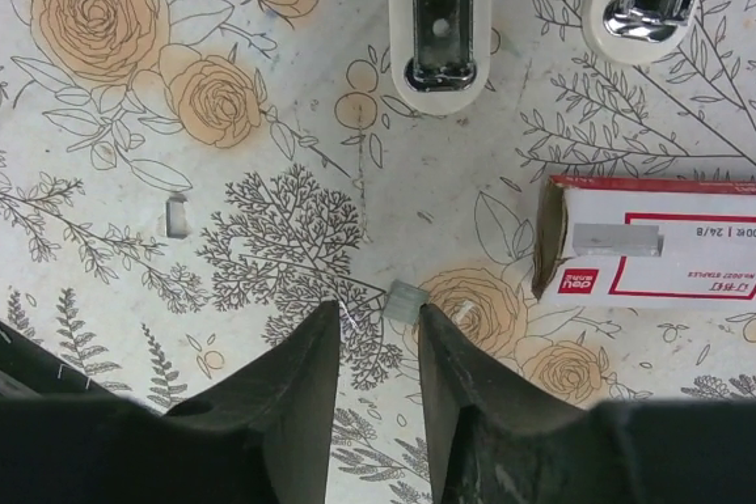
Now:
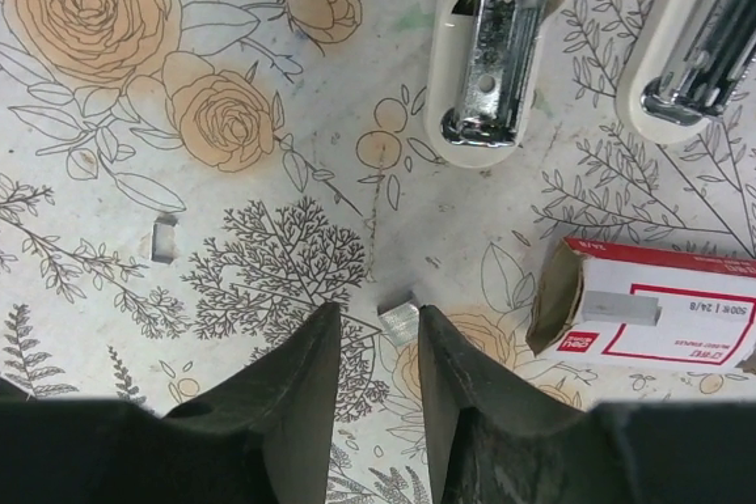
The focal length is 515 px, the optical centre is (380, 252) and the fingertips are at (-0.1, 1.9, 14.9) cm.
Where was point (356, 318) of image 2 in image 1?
[359, 280]
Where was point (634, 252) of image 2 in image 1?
[626, 181]
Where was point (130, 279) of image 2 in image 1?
[153, 257]
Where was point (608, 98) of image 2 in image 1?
[575, 29]
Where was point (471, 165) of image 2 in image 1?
[441, 112]
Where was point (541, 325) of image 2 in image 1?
[543, 271]
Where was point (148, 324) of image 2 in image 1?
[173, 299]
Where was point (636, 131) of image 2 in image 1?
[609, 58]
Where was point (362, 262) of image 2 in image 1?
[356, 223]
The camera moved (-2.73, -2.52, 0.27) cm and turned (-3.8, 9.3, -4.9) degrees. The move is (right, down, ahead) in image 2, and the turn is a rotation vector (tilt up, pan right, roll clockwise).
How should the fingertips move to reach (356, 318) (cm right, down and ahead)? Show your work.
In image 1: (359, 280)
Lens distortion: small
Corrected for the turn = (359, 280) rotated by (3.8, -9.3, 4.9) degrees = (273, 240)
Parallax in x = 273 - 356 = -83 px
Pixels from centre = 273 - 380 = -107 px
Depth = (focal length * move right - pixels from centre * move ahead) / parallax = (515 * (-2.73) - (-107) * 0.27) / (-83) = (-1405.95 - (-28.89)) / (-83) = -1377.06 / (-83) = 16.6 cm
Right of the camera = (x - centre x) * depth / focal length = (356 - 380) * 16.6 / 515 = -0.8 cm
Down from the camera = (y - centre y) * depth / focal length = (318 - 252) * 16.6 / 515 = 2.1 cm
From the fingertips = (right, down, depth) - fingertips = (-0.8, 2.1, 16.6) - (-0.1, 1.9, 14.9) = (-0.7, 0.2, 1.7) cm
Between the fingers? maybe
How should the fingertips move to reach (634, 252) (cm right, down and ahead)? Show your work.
In image 1: (626, 181)
Lens distortion: small
Corrected for the turn = (626, 181) rotated by (3.8, -9.3, 4.9) degrees = (538, 168)
Parallax in x = 538 - 634 = -96 px
Pixels from centre = 538 - 380 = 158 px
Depth = (focal length * move right - pixels from centre * move ahead) / parallax = (515 * (-2.73) - 158 * 0.27) / (-96) = (-1405.95 - 42.66) / (-96) = -1448.61 / (-96) = 15.1 cm
Right of the camera = (x - centre x) * depth / focal length = (634 - 380) * 15.1 / 515 = 7.4 cm
Down from the camera = (y - centre y) * depth / focal length = (252 - 252) * 15.1 / 515 = 0.0 cm
From the fingertips = (right, down, depth) - fingertips = (7.4, 0.0, 15.1) - (-0.1, 1.9, 14.9) = (7.5, -1.9, 0.2) cm
Between the fingers? no
